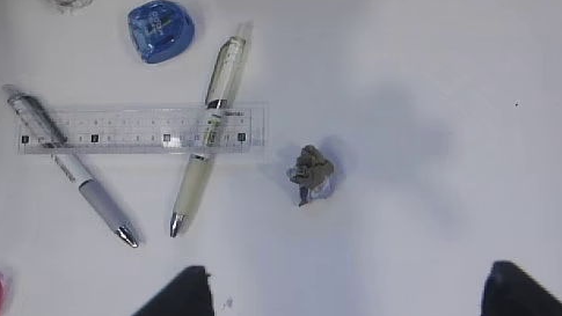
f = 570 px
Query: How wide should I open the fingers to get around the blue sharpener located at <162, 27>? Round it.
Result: 4 cm.
